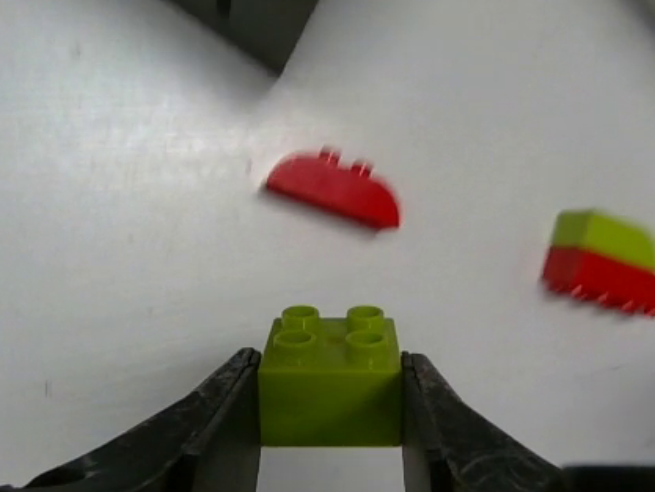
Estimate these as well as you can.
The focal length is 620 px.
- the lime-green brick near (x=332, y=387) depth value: 13.2 centimeters.
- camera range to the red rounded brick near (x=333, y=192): 27.8 centimeters.
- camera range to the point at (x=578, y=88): 33.5 centimeters.
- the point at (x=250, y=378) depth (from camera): 12.4 centimeters.
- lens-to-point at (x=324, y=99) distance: 30.8 centimeters.
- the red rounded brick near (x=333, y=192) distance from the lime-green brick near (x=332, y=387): 15.5 centimeters.
